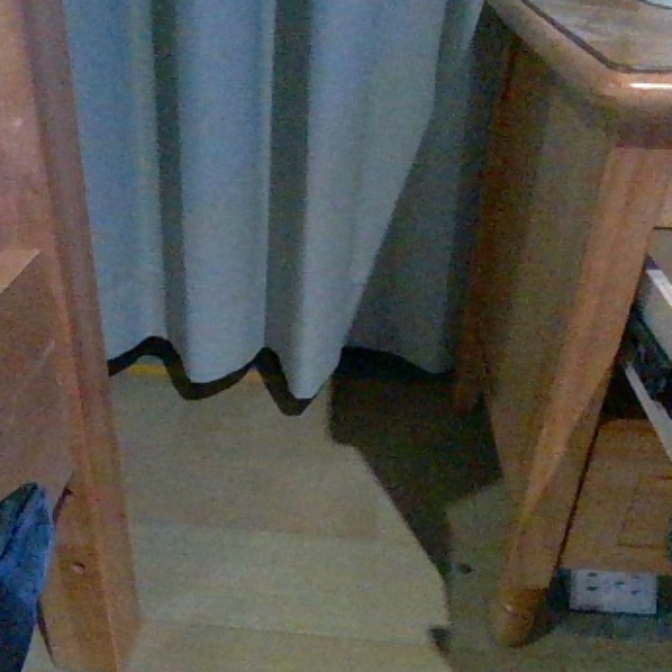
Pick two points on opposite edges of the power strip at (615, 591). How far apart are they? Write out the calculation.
True span ~ 7.7 cm
Edges: (569, 589), (654, 594)
Span in pixels = sqrt((654 - 569)**2 + (594 - 589)**2) = 85 px
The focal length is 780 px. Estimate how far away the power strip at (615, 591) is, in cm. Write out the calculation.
Distance = focal length * true span / span in pixels = 780 * 7.7 / 85 = 70.7 cm
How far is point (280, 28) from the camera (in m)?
0.757
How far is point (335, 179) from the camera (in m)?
0.795
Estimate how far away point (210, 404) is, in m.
0.975
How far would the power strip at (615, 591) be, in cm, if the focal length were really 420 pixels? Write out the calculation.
Distance = focal length * true span / span in pixels = 420 * 7.7 / 85 = 38.0 cm
